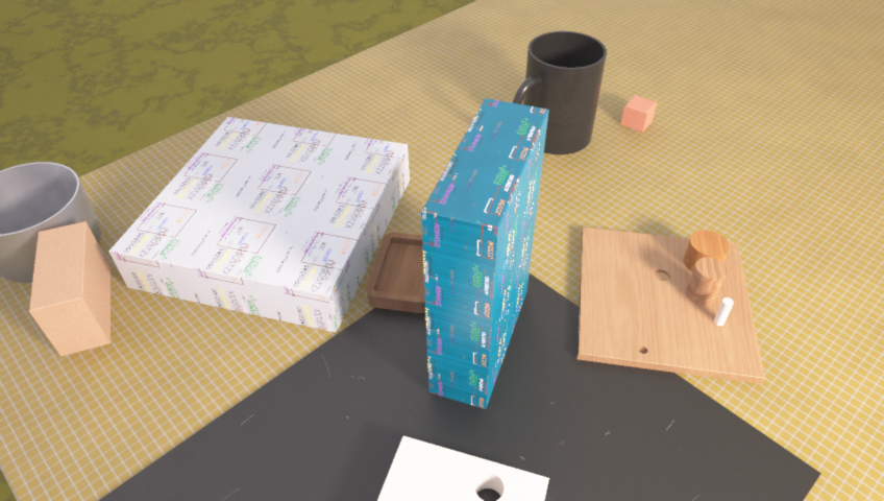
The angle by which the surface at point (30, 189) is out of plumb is 2°.
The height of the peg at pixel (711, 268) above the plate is 3.5 centimetres.
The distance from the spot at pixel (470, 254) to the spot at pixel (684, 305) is 26.9 centimetres.
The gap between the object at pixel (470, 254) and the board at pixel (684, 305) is 4.8 centimetres.
